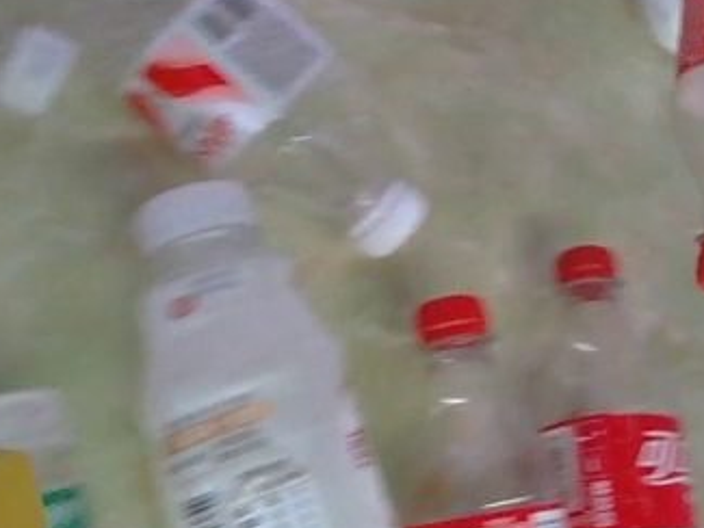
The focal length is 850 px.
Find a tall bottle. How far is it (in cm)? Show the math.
Pixel: (611, 436)
Endpoints: (559, 492), (687, 458)
Size in the image = sqrt((687 - 559)^2 + (492 - 458)^2) = 132 px
True size ≈ 5.6 cm
Distance = focal length * true size / size in the image = 850 * 5.6 / 132 = 36.1 cm
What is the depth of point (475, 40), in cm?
47.6
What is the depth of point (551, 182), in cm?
46.5
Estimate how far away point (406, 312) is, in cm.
37.8
